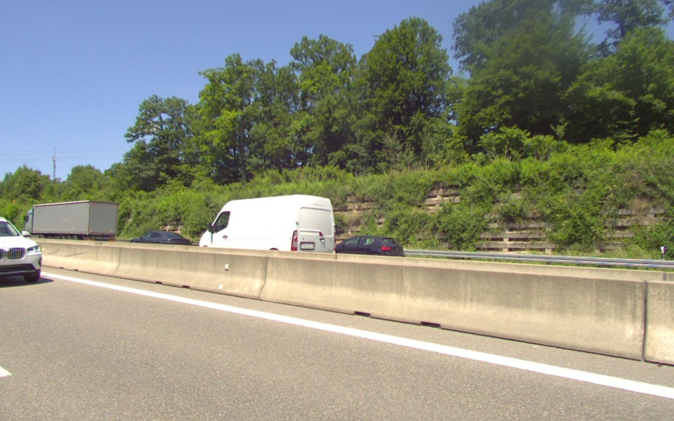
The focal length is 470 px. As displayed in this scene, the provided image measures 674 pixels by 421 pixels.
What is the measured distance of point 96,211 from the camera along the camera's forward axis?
38.5m

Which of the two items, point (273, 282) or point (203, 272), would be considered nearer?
point (273, 282)

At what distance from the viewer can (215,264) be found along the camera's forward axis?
9.87 metres

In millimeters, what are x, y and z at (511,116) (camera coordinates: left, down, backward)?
(-16360, -8534, -45162)

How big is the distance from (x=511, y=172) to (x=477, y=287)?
25.6 m

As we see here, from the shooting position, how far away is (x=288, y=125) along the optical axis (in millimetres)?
63261

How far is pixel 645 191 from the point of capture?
82.6ft

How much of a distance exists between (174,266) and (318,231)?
14.1 feet

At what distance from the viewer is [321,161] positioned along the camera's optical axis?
57.4 meters

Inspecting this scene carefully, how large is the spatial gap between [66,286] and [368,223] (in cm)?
799

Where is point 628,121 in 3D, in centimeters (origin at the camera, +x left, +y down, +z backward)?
(-2612, -780, -4362)

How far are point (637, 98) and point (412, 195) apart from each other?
84.2ft

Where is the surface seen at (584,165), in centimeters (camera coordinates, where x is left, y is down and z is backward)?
(-1403, -246, -2744)

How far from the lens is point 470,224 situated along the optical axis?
1186 inches

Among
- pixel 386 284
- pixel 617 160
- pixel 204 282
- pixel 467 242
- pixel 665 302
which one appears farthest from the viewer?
pixel 467 242

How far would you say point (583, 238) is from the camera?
26.1 meters

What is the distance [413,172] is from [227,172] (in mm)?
47243

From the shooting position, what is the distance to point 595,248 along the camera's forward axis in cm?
2586

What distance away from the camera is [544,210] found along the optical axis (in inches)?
1091

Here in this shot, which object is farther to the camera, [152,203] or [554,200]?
[152,203]

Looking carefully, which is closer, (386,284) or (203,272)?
(386,284)

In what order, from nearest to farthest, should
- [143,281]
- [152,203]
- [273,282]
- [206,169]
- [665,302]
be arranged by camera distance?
[665,302]
[273,282]
[143,281]
[152,203]
[206,169]

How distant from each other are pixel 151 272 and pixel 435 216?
23.4m
